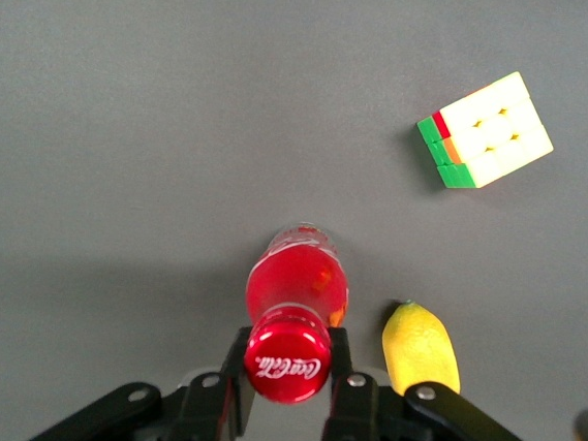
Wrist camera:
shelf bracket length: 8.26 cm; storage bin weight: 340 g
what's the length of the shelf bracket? the shelf bracket is 8.26 cm long.
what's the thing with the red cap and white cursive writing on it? it's a coca-cola bottle.
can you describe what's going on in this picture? a few objects are sitting on a plain grey surface, seen from above. there's a red-capped bottle at the gripper's black fingers, a yellow fruit to its right and a puzzle cube toward the upper right.
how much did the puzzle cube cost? i can't tell the price of the cube from a photo.
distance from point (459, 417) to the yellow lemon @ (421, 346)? roughly 18.6 cm
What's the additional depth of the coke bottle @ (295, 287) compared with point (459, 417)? It's 7.4 cm farther away.
